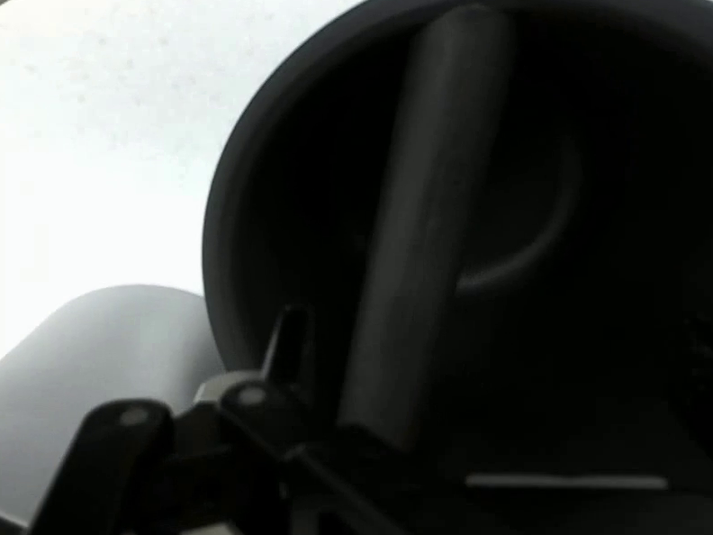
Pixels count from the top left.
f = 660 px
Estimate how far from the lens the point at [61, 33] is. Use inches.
11.7

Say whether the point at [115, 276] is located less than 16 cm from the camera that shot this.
no

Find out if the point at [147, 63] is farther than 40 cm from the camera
no

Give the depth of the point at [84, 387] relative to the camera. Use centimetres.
25.9

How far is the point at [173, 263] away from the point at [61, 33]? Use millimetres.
118

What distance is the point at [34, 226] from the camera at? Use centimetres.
33.6

